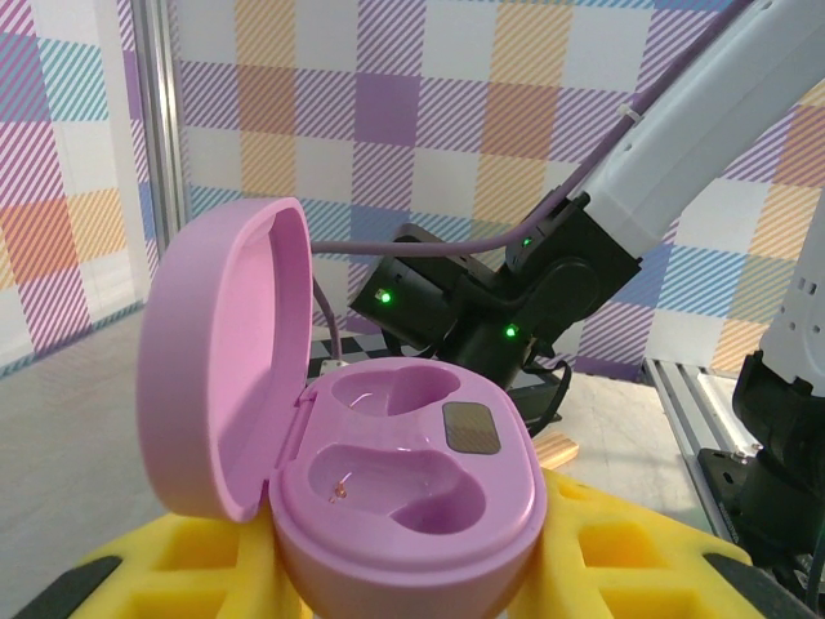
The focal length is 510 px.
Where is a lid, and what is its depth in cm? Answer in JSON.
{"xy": [215, 463], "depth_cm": 5.6}
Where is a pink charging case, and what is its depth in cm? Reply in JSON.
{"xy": [396, 471], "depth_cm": 7.5}
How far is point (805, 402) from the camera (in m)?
0.339
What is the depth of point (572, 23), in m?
0.592
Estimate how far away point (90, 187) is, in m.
0.660
